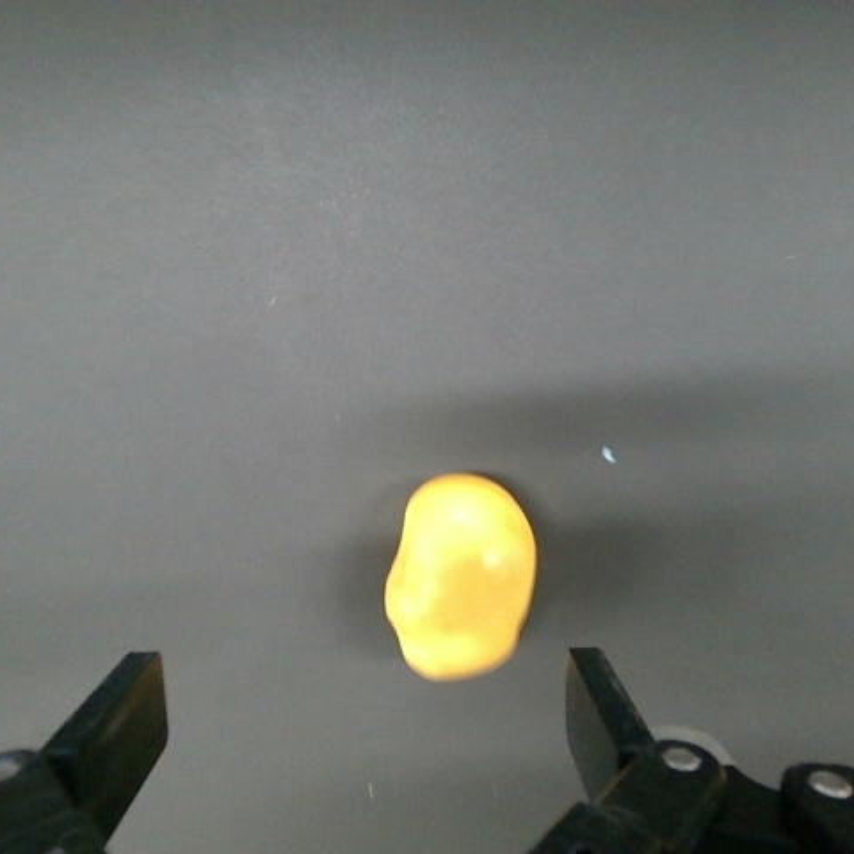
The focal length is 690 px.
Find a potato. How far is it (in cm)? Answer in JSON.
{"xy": [459, 577], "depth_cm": 29.5}
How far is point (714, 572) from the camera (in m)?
0.337
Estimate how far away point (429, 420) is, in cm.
33.0
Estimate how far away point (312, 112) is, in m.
0.306
